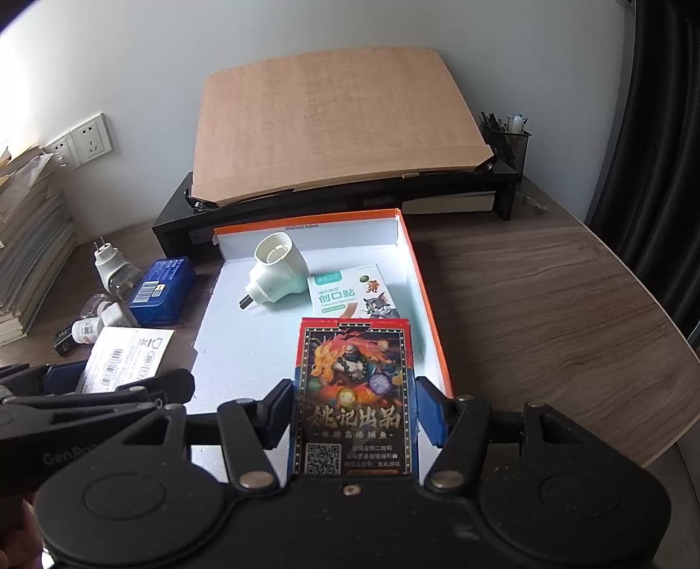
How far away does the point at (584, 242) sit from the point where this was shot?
0.390 m

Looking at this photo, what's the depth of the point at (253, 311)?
0.337 m

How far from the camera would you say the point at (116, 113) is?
0.400 m

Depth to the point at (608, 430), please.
0.202 m

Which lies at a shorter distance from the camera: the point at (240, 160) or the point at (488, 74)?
the point at (240, 160)

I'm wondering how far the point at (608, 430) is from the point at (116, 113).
0.823 m

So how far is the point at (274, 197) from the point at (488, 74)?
0.475 m

